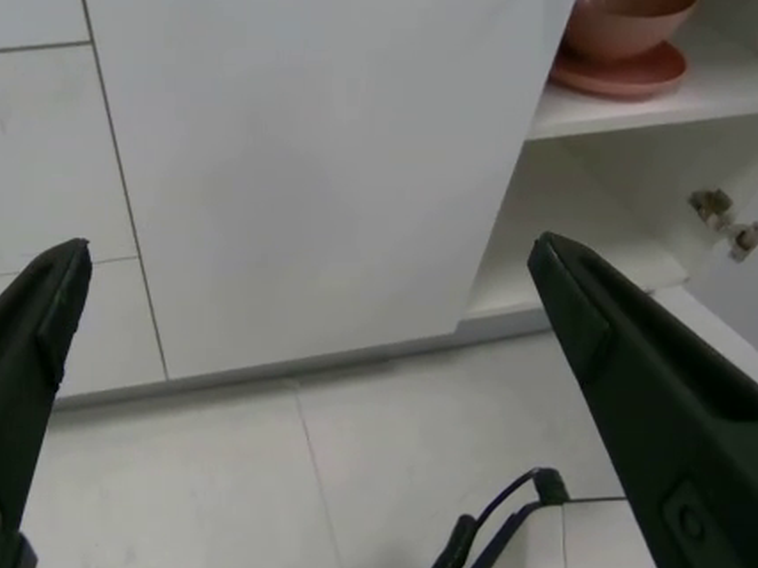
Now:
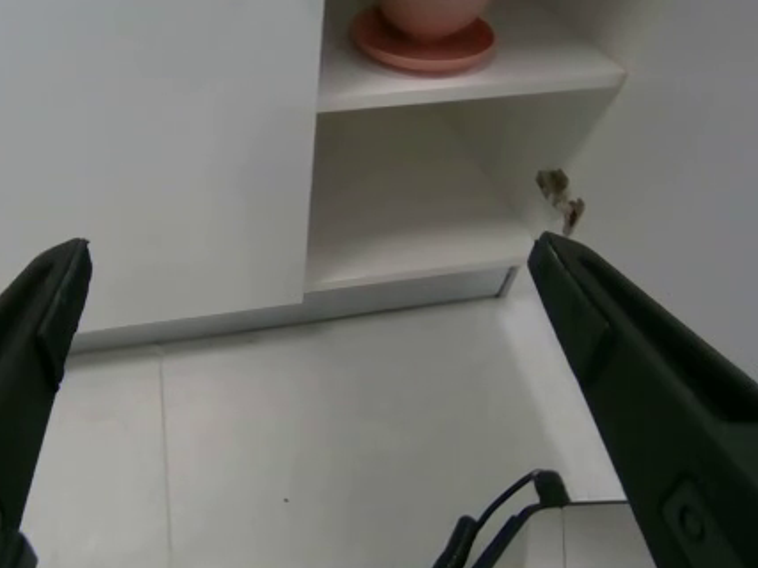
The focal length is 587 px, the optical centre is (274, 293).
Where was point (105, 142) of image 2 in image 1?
[310, 178]
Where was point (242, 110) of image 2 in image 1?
[454, 143]
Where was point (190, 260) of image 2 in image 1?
[360, 294]
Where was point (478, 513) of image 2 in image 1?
hidden
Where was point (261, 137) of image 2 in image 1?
[465, 169]
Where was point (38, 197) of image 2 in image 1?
[227, 236]
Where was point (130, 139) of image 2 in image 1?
[336, 174]
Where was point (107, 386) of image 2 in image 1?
[248, 423]
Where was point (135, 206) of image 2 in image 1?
[321, 242]
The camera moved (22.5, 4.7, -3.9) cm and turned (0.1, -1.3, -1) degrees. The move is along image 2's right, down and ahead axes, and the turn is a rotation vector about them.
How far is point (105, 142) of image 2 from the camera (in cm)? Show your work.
In image 1: (310, 178)
Lens distortion: small
With the camera's turn undone = (310, 178) rotated by (-0.1, 1.3, 1) degrees = (325, 180)
Parallax in x = 325 - 105 = 220 px
Pixels from centre = 325 - 274 = 51 px
Depth = (focal length * move right - pixels from centre * move ahead) / parallax = (587 * 22.5 - 51 * (-3.9)) / 220 = (13207.5 - (-198.9)) / 220 = 13406.4 / 220 = 60.9 cm
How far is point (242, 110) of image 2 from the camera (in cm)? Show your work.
In image 1: (454, 143)
Lens distortion: small
With the camera's turn undone = (454, 143) rotated by (-0.1, 1.3, 1) degrees = (471, 146)
Parallax in x = 471 - 242 = 229 px
Pixels from centre = 471 - 274 = 197 px
Depth = (focal length * move right - pixels from centre * move ahead) / parallax = (587 * 22.5 - 197 * (-3.9)) / 229 = (13207.5 - (-768.3)) / 229 = 13975.8 / 229 = 61.0 cm
